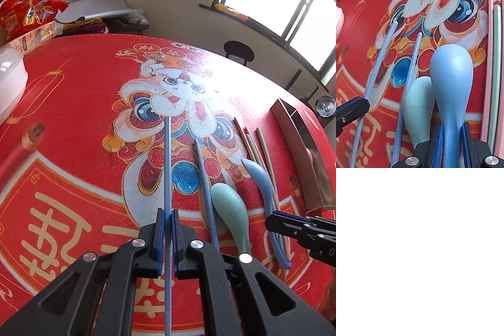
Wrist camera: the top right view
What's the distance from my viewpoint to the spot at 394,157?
166 mm, roughly.
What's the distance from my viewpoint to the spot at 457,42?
173 mm, roughly.
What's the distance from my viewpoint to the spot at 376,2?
345 mm, roughly.
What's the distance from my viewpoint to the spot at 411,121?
150 mm, roughly.
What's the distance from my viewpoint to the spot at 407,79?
191 mm, roughly.
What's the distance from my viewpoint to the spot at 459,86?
121 mm, roughly.
